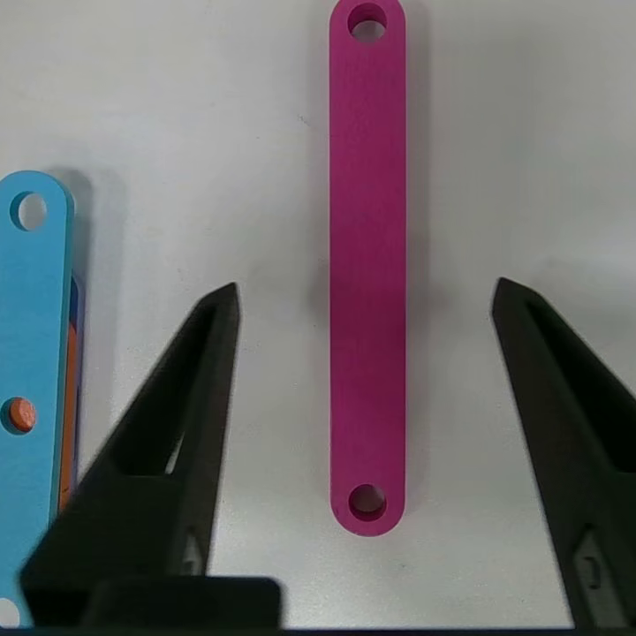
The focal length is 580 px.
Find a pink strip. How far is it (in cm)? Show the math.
Pixel: (367, 63)
Edges: (330, 268), (405, 268)
Apparent size = 405 - 330 = 75 px
Real size: about 1.7 cm
Depth = focal length * real size / apparent size = 580 * 1.7 / 75 = 13.1 cm
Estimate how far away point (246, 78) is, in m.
0.142
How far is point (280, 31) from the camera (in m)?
0.141
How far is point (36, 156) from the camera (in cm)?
14.9
